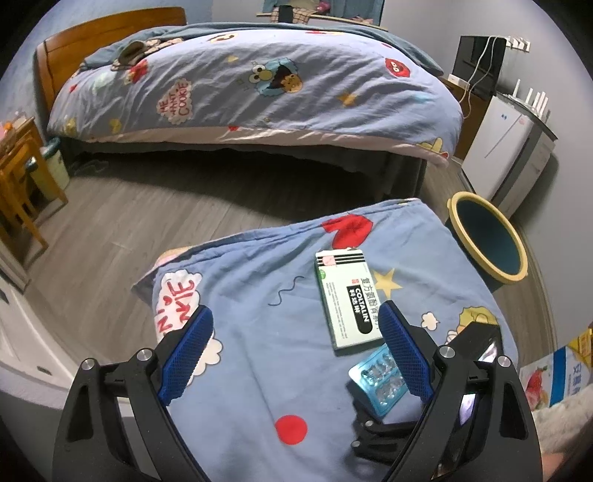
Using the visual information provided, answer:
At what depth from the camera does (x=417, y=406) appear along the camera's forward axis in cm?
20.0

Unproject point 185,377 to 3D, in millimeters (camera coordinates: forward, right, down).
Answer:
(75, -46, 55)

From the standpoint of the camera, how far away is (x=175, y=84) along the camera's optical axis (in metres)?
0.51

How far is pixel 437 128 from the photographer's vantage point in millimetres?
378

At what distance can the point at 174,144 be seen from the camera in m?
0.69

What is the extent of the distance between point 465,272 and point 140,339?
706mm

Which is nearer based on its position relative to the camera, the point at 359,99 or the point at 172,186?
the point at 359,99

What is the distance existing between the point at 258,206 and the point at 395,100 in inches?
19.80

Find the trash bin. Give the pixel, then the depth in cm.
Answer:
(487,237), 47.0 cm

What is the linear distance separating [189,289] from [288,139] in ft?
1.45

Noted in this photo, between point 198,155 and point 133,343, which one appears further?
point 198,155

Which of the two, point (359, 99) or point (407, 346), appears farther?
point (359, 99)

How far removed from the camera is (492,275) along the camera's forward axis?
30.8 cm

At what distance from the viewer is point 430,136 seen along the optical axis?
0.39 metres

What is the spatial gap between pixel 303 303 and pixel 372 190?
573mm

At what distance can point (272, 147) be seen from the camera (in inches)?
24.60

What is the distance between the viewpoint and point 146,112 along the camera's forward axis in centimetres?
56.8

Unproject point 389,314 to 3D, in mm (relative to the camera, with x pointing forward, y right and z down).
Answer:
(101, 45, 34)
